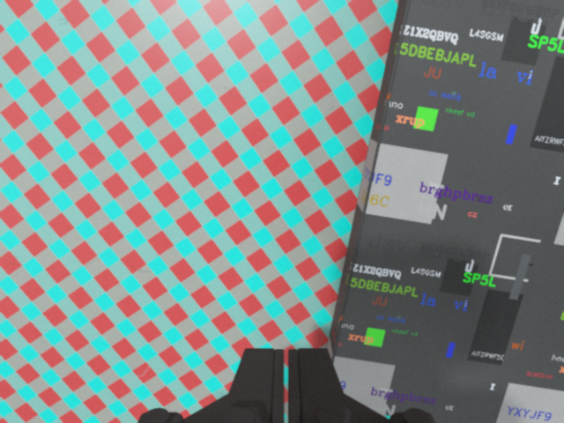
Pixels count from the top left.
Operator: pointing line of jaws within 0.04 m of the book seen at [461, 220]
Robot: no
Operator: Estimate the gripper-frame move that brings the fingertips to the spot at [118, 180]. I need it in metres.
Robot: left 0.073 / up 0.026 / forward 0.104
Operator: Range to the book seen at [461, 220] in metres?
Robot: 0.187
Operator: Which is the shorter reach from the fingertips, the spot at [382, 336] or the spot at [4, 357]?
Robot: spot at [382, 336]
